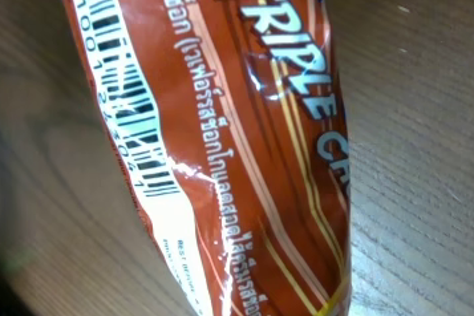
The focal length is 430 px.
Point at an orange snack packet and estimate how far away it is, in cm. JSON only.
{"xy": [206, 52], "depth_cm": 4.8}
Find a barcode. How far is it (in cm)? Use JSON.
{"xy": [124, 93], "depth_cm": 5.0}
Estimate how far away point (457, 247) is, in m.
0.20
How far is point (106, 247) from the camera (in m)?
0.31
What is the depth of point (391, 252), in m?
0.22
